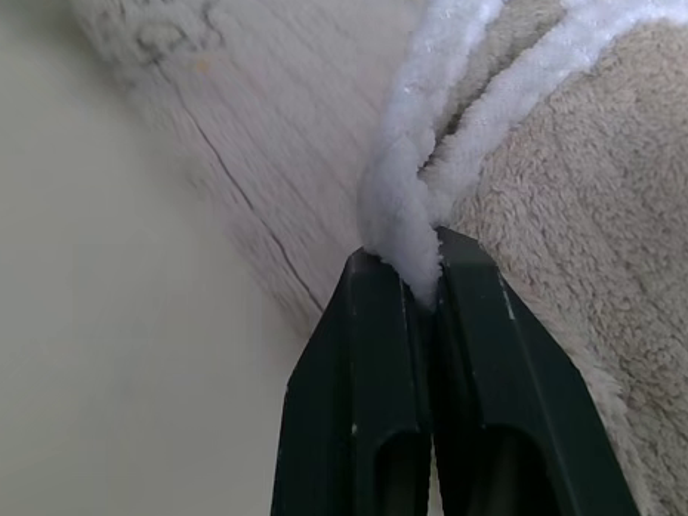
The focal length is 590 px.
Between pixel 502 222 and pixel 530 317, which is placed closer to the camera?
pixel 530 317

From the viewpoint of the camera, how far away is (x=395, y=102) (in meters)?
0.087

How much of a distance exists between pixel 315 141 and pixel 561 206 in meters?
0.092

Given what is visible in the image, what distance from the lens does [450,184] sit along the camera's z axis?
9.5 centimetres

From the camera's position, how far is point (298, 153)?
0.173 meters

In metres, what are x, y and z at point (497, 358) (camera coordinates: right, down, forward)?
(0.017, 0.011, 0.064)

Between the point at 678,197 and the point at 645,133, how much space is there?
0.013 meters

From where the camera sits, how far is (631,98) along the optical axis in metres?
0.105

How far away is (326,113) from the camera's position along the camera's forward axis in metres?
0.181

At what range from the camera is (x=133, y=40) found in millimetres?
216

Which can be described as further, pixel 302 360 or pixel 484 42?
pixel 484 42

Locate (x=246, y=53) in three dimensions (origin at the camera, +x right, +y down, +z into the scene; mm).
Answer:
(-35, -73, 204)

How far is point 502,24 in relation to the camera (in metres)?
0.098

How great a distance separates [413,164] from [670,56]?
62 millimetres

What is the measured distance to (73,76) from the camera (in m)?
0.212

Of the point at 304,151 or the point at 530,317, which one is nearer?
the point at 530,317

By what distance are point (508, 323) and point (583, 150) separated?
49 millimetres
